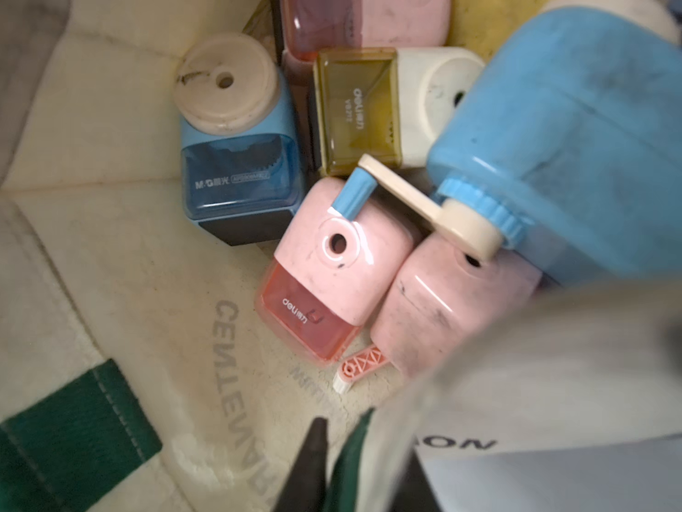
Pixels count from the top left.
[INFO] distance, fingertips to the green strap @ [31, 475]: 4.3 in
[INFO] TCP correction for the pink pencil sharpener @ [337, 262]: 0.2 in left, 1.3 in up
[INFO] axial distance tip to the pink pencil sharpener @ [337, 262]: 1.8 in
